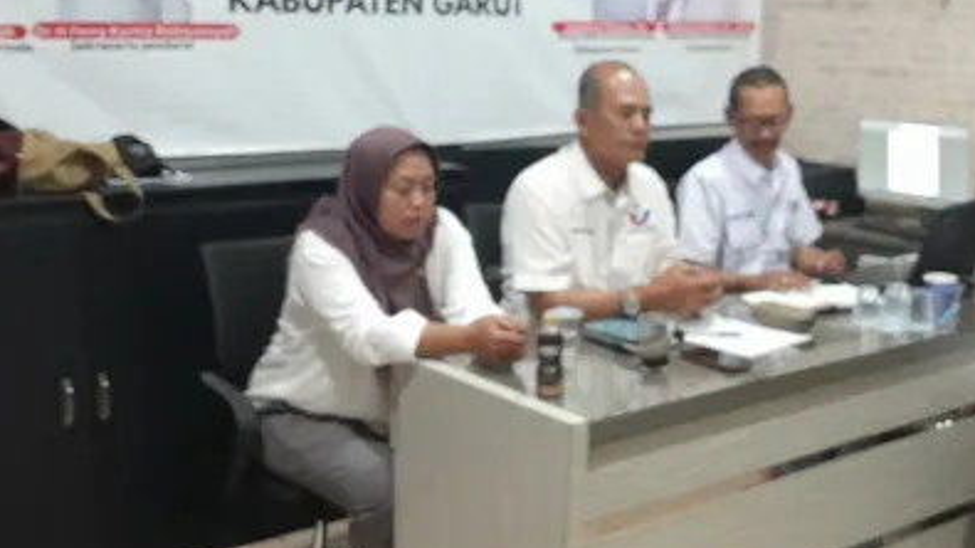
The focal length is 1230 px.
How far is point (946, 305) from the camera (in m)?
2.82
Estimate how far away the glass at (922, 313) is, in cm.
287.1
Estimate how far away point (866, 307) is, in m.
2.84
